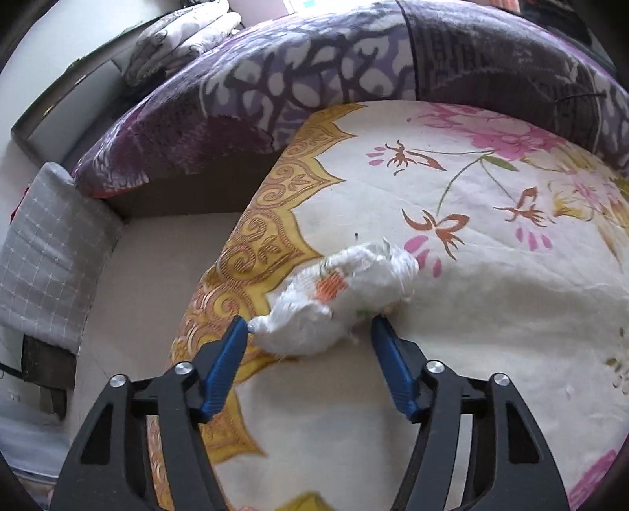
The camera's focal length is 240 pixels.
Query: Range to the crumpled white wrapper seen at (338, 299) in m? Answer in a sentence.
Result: The image puts the crumpled white wrapper seen at (338, 299) at a depth of 0.10 metres.
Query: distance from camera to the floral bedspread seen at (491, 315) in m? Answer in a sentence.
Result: The floral bedspread seen at (491, 315) lies at roughly 0.09 metres from the camera.
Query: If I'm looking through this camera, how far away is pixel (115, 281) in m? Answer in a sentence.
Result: The distance between the lens and pixel (115, 281) is 0.69 metres.
